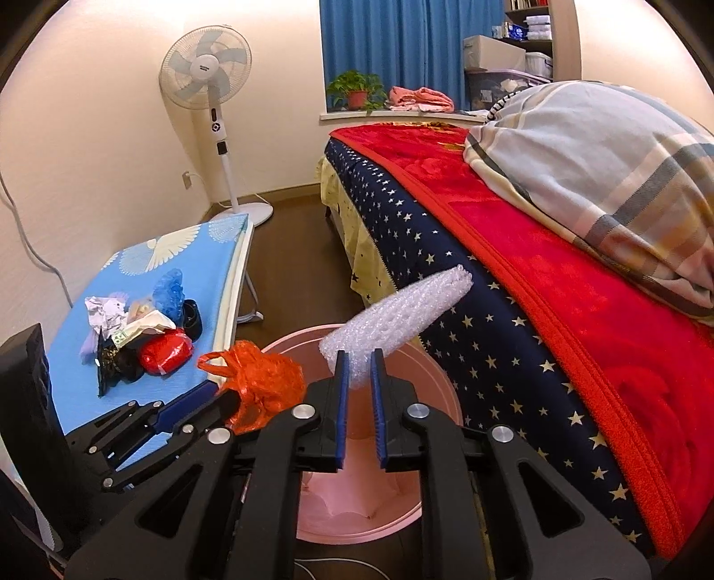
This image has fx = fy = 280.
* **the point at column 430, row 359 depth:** 28.8 centimetres.
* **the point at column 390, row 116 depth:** 138.7 centimetres.
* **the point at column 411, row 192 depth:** 34.3 centimetres.
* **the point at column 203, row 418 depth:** 13.2 centimetres.
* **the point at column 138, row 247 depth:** 55.6 centimetres.
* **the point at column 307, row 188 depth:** 157.2 centimetres.
